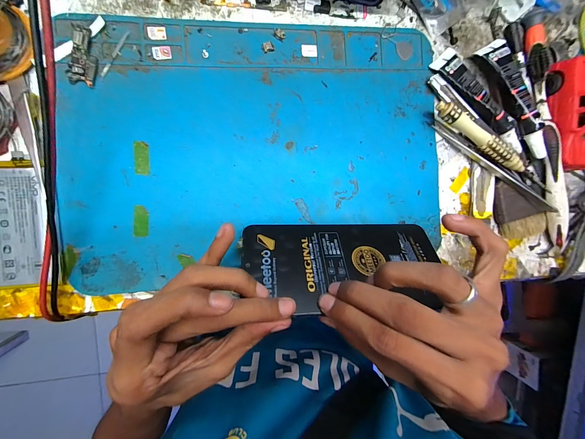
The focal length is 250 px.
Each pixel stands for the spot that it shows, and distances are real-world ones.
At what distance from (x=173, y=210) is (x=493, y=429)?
0.388 metres

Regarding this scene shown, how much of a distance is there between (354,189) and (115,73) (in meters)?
0.199

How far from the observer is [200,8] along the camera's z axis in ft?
0.613

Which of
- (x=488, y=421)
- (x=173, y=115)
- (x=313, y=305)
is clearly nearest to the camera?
(x=313, y=305)

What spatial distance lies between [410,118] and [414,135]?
0.048 ft

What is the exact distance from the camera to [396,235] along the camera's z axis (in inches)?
8.06

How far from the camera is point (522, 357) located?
1.007 metres

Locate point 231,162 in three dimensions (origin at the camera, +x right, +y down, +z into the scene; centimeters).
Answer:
(-4.8, -4.5, 19.5)

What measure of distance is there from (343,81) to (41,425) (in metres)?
1.821

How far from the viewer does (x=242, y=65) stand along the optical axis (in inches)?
7.57

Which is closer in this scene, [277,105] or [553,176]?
[277,105]

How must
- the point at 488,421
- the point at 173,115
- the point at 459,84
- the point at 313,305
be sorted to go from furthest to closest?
1. the point at 488,421
2. the point at 459,84
3. the point at 173,115
4. the point at 313,305

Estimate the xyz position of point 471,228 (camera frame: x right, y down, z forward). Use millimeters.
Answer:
(103, 5, 143)

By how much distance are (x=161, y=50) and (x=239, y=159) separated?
9.5cm

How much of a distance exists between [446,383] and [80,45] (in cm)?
30.1

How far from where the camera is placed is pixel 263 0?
191 millimetres

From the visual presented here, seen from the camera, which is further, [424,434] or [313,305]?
[424,434]

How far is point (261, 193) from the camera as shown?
20.0cm

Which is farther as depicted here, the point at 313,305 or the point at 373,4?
the point at 373,4

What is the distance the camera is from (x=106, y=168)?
18.0 centimetres

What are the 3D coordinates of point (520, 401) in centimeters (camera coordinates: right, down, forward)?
(105.8, 84.6, 115.3)

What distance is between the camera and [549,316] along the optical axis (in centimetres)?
94.1

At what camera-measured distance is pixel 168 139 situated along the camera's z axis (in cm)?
18.7
